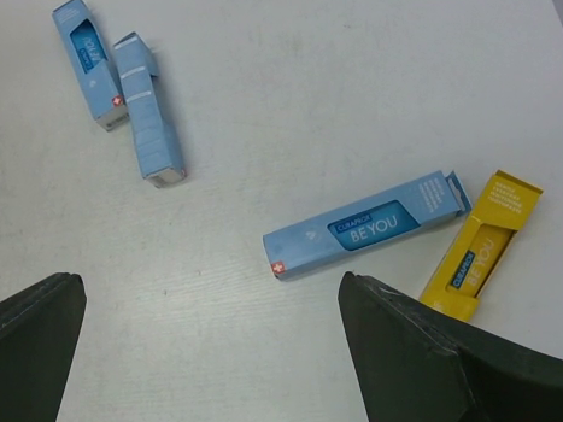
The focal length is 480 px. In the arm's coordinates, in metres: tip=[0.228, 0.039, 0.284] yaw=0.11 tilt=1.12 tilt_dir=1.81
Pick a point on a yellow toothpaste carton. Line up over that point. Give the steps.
Yellow toothpaste carton: at (508, 200)
Spot straight below the gripper: (291, 309)
Gap right in the image ≈ 0.173 m
Gap up in the image ≈ 0.081 m
Image right, in the arm's axes = (cos(yaw), sin(yaw)) = (cos(0.11), sin(0.11)) = (0.994, 0.110)
Image up, in the arm's axes = (-sin(yaw), cos(yaw)) = (-0.110, 0.994)
Move = gap right × image right + gap up × image up = 0.173 × (0.994, 0.110) + 0.081 × (-0.110, 0.994) = (0.163, 0.100) m
New position = tip + move = (0.228, 0.039) + (0.163, 0.100) = (0.391, 0.139) m
Distance to move = √(0.163² + 0.100²) = 0.191 m
Lined up already (within 0.02 m)? 0.191 ≥ 0.02, so no
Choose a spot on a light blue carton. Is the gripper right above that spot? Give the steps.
Light blue carton: at (157, 144)
Spot straight below the gripper: (291, 309)
Gap right in the image ≈ -0.120 m
Gap up in the image ≈ 0.155 m
Image right, in the arm's axes = (cos(yaw), sin(yaw)) = (cos(0.11), sin(0.11)) = (0.994, 0.110)
Image up, in the arm's axes = (-sin(yaw), cos(yaw)) = (-0.110, 0.994)
Move = gap right × image right + gap up × image up = -0.120 × (0.994, 0.110) + 0.155 × (-0.110, 0.994) = (-0.136, 0.141) m
New position = tip + move = (0.228, 0.039) + (-0.136, 0.141) = (0.092, 0.180) m
Distance to move = √((-0.136)² + 0.141²) = 0.196 m
Lined up (within 0.02 m)? 0.196 ≥ 0.02, so no
